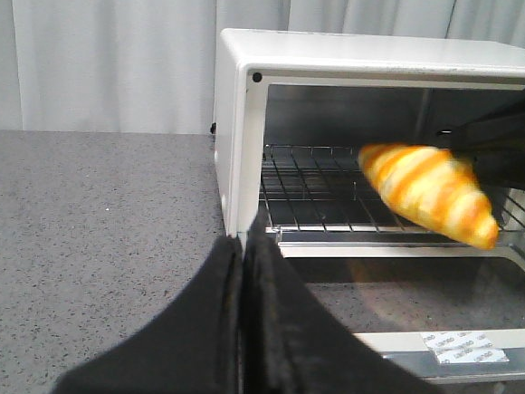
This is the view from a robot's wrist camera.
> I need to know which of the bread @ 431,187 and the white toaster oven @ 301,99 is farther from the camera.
The white toaster oven
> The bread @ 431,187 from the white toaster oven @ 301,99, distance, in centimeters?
26.9 centimeters
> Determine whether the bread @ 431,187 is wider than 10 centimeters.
No
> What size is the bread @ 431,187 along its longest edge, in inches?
5.4 inches
